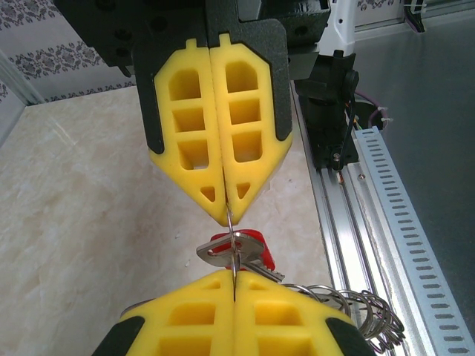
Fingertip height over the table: 29.7cm.
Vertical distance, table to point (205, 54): 34.1cm.
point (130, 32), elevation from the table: 34.4cm.
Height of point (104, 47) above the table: 34.1cm.
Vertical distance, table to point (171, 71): 34.0cm.
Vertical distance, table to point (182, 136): 32.4cm.
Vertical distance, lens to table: 39.1cm.
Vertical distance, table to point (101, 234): 0.0cm.
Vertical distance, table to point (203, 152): 31.3cm.
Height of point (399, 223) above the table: 0.0cm.
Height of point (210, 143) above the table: 32.0cm.
